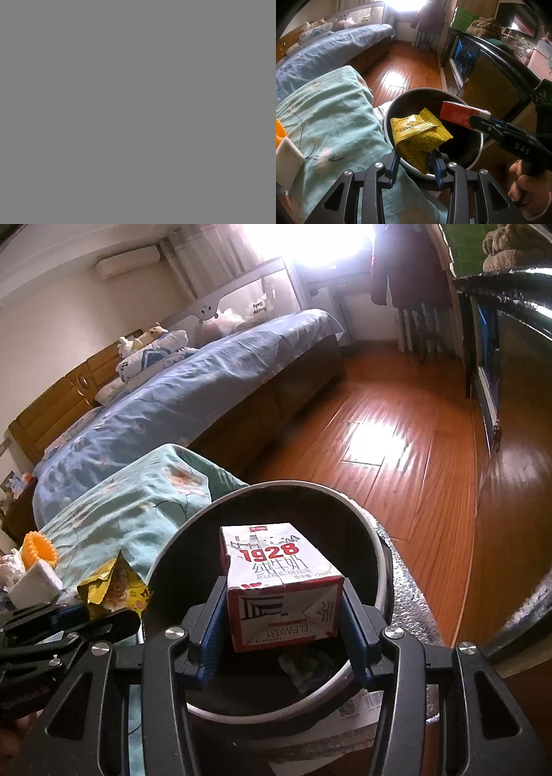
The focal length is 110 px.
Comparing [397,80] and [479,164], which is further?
[397,80]

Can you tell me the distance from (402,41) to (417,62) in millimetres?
1149

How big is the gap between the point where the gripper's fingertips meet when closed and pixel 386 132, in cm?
5.6

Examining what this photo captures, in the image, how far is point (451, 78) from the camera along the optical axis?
0.765 metres

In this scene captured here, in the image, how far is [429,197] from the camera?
135 mm

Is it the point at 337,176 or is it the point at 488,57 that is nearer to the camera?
the point at 337,176

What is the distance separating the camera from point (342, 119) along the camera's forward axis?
0.464 feet

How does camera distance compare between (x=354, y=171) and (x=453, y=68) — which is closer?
(x=354, y=171)

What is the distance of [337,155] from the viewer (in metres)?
0.106

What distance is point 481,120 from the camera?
0.430 feet

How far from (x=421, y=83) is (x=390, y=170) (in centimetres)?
107.3

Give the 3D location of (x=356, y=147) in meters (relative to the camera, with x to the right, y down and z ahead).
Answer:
(-0.077, 0.039, 0.121)

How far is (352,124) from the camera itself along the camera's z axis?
0.141m

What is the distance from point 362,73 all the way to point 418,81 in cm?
60.8

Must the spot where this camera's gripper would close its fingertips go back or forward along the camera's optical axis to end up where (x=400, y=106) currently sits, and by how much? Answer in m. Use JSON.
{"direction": "forward", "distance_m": 0.092}

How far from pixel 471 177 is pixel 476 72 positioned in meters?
0.487

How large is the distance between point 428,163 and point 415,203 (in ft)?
0.189

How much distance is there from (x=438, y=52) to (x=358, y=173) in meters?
2.060

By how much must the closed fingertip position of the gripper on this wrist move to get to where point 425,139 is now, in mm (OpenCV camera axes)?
(9, -16, -38)

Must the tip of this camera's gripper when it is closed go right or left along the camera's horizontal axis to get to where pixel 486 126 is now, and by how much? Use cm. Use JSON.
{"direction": "right", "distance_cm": 9.3}

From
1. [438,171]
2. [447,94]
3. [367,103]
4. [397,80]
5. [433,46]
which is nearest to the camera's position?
[438,171]

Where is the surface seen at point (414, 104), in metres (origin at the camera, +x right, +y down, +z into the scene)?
(-0.002, -0.034, 0.253)

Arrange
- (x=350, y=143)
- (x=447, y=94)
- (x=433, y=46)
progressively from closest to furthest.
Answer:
(x=350, y=143) < (x=447, y=94) < (x=433, y=46)

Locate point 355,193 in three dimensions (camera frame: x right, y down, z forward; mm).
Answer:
(-44, 55, 54)

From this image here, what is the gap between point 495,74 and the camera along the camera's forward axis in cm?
27.6

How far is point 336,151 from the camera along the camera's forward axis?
0.355 feet

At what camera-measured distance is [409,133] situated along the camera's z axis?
9.4 centimetres
